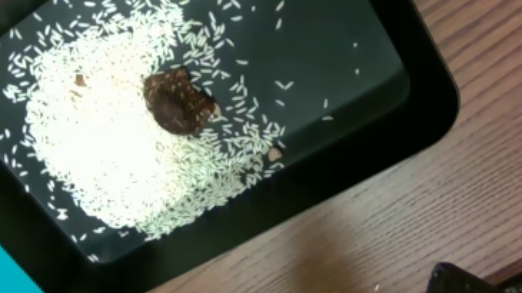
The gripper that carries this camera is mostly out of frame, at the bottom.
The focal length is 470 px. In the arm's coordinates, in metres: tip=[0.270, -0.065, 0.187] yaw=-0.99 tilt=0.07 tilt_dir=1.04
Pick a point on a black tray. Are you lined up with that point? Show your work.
Black tray: at (394, 103)
Going straight down, the gripper lands at: (213, 60)
Error right in the picture ≈ 0.108 m
Error up in the picture ≈ -0.025 m
Picture right, in the arm's axes = (cos(yaw), sin(yaw)) = (cos(-0.99), sin(-0.99)) = (0.549, -0.836)
Picture up, in the arm's axes = (-sin(yaw), cos(yaw)) = (0.836, 0.549)
Move = error right × picture right + error up × picture up = 0.108 × (0.549, -0.836) + (-0.025) × (0.836, 0.549) = (0.038, -0.104) m
New position = tip + move = (0.270, -0.065) + (0.038, -0.104) = (0.308, -0.169) m
Distance to move = √(0.038² + (-0.104)²) = 0.111 m
Lined up (within 0.02 m)? 0.111 ≥ 0.02, so no
